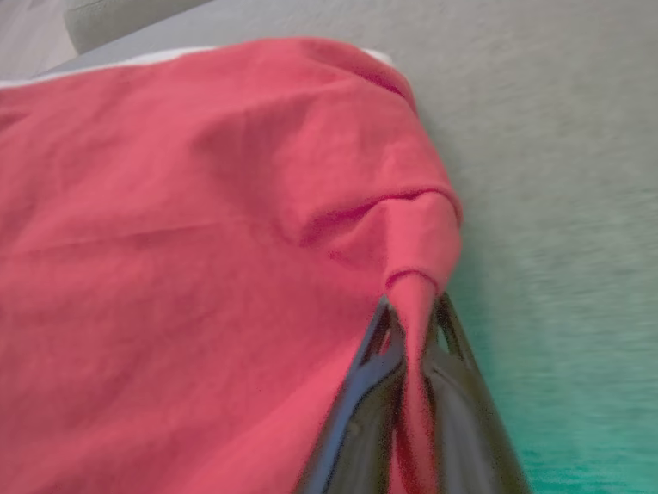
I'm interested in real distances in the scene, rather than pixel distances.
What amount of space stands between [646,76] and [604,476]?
0.125m

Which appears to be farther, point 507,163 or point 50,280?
point 50,280

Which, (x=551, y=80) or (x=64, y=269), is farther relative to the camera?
(x=64, y=269)

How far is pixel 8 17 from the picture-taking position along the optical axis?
211.0 centimetres

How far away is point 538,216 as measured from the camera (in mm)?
123

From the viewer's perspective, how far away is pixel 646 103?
0.122m

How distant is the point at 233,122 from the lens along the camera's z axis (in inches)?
6.71

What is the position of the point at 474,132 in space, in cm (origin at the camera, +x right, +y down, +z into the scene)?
(5.2, -4.2, 14.9)

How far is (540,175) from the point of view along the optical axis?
12.9cm

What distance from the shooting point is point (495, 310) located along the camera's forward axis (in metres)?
0.118

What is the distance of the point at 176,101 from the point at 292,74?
0.059 meters

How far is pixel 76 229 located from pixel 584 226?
0.186m

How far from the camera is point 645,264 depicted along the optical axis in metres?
0.103

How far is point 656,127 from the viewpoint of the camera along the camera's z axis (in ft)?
0.383

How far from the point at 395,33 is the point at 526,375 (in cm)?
16.4

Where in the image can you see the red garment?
(140, 263)

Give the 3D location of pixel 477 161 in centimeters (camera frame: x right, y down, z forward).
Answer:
(5.1, -3.0, 14.2)

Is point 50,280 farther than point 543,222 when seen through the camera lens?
Yes
